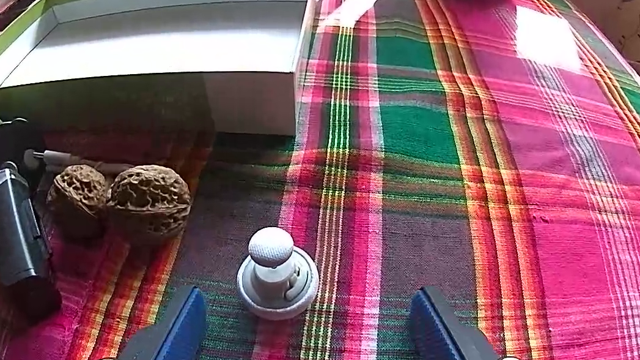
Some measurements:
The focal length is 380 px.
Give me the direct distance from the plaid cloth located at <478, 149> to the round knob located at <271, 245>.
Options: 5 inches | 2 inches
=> 5 inches
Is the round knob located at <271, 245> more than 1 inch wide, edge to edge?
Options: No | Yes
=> No
